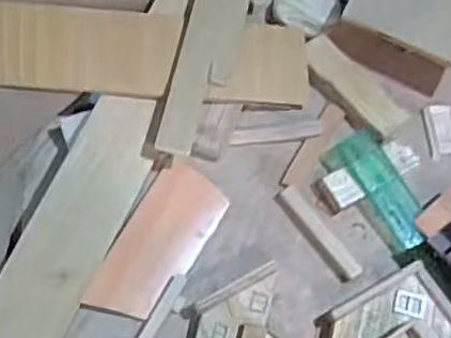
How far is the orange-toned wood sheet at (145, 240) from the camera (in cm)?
68.4
